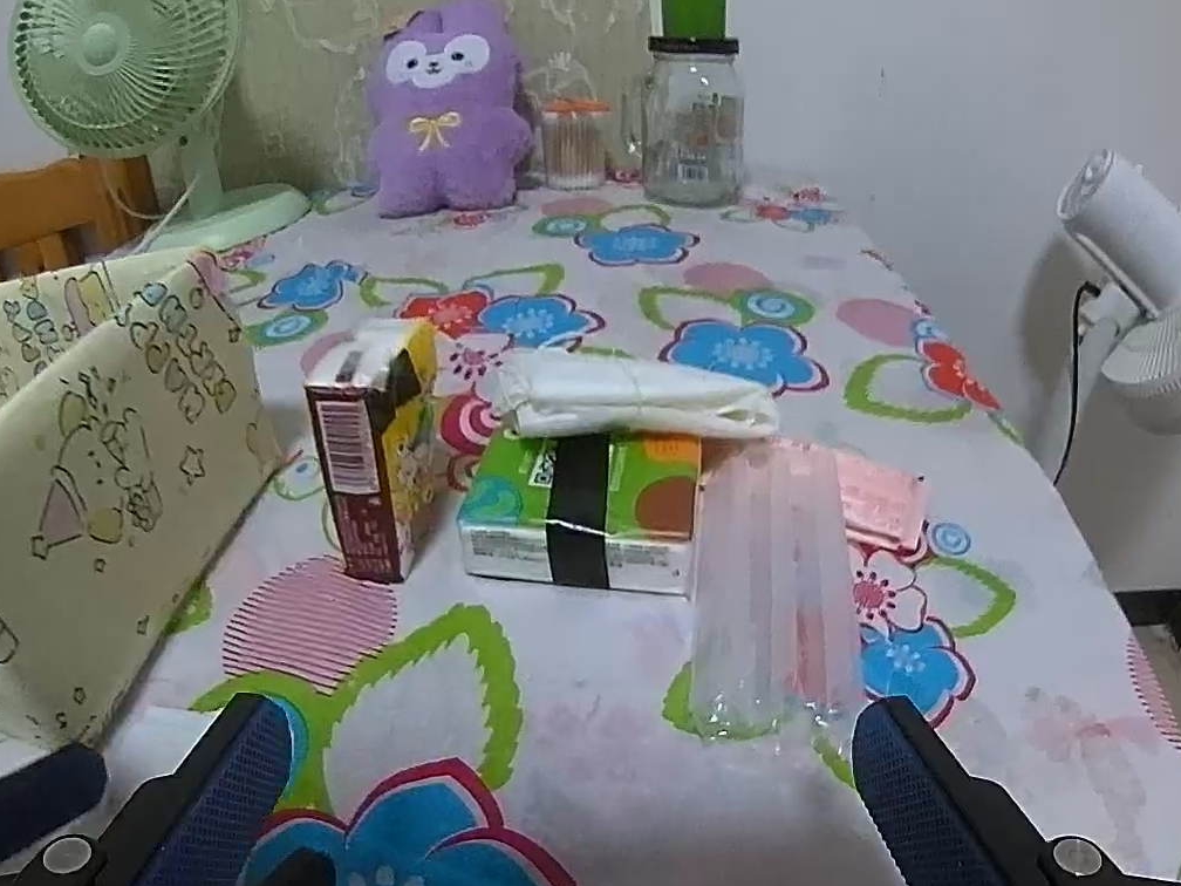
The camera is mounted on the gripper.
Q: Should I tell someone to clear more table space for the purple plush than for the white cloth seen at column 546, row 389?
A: yes
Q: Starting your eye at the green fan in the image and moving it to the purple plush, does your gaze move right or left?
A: right
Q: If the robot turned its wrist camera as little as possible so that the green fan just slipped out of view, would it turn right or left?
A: right
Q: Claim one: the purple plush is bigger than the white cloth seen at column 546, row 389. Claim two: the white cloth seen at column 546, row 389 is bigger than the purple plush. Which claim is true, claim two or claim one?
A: claim one
